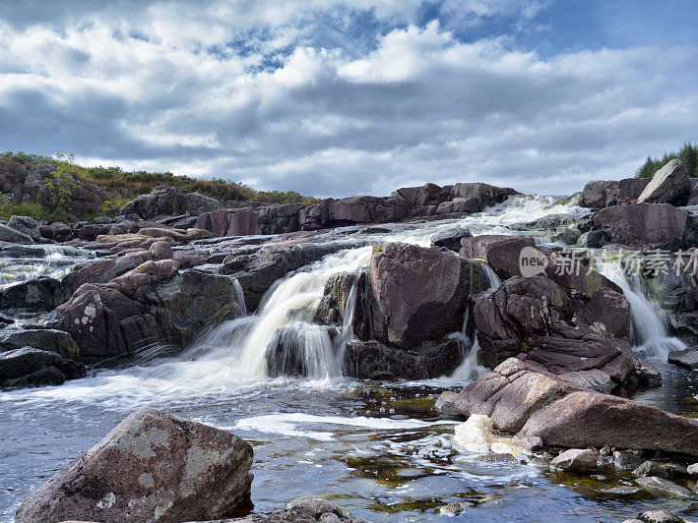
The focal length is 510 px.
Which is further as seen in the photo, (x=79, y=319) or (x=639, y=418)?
(x=79, y=319)

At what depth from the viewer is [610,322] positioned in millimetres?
12603

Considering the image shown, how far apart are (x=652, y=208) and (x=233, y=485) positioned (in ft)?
63.6

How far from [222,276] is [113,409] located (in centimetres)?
643

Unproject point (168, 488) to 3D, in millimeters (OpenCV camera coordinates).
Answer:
(-1612, 2029, 4514)

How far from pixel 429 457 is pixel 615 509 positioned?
2.19m

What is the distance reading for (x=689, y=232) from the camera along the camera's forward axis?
1884 centimetres

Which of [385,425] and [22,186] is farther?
[22,186]

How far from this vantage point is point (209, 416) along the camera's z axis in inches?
345

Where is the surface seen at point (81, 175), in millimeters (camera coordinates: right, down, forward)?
(-23723, -7625, 44618)

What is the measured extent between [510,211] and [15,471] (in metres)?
28.8

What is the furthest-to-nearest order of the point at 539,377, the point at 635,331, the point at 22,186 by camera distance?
the point at 22,186, the point at 635,331, the point at 539,377

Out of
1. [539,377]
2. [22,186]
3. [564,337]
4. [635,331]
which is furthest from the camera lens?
[22,186]

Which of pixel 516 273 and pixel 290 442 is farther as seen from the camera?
pixel 516 273

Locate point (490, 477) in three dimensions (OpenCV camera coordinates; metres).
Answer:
(1.58, 2.41, 5.67)

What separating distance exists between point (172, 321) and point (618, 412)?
11.7 meters

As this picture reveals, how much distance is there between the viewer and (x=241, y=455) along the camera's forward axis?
5.08 meters

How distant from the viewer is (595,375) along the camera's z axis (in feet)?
34.0

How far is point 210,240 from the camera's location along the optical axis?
2826cm

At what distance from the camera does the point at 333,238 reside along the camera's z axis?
24.7 meters

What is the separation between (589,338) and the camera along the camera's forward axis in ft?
37.7

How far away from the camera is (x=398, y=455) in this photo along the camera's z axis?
6472 mm

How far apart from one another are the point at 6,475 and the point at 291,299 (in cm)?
928
